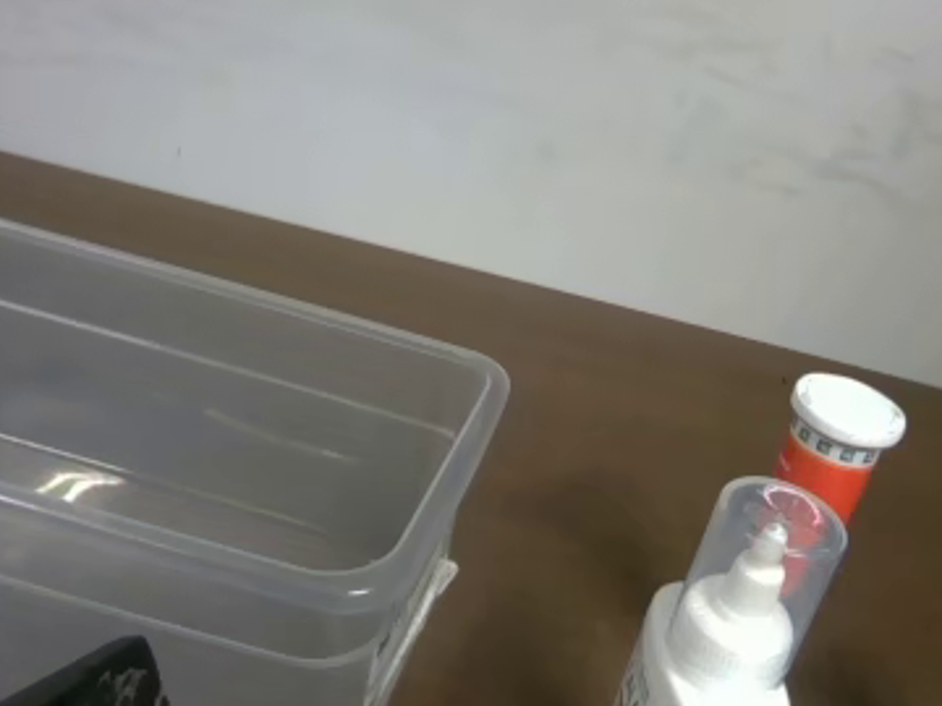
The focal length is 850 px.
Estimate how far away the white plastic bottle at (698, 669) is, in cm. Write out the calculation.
True span: about 3.8 cm
Edges: (637, 649), (786, 699)
Apparent span = sqrt((786 - 637)^2 + (699 - 649)^2) = 157 px
Distance = focal length * true span / apparent span = 850 * 3.8 / 157 = 20.6 cm
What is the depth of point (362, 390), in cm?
32.0
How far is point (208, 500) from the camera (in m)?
0.357
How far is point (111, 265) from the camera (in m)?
0.318
